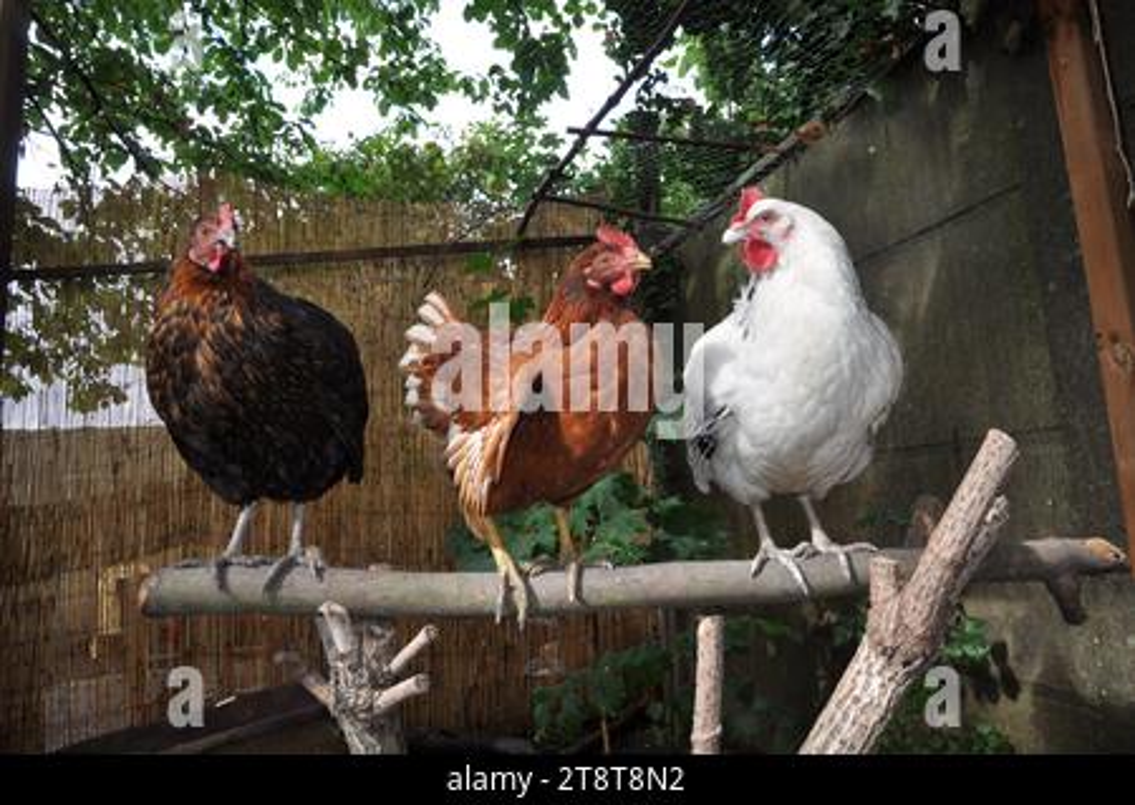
Okay, and how long is the wooden perch branch located at (593, 586)? Tell me briefly.
=> I'd guess 980 millimeters.
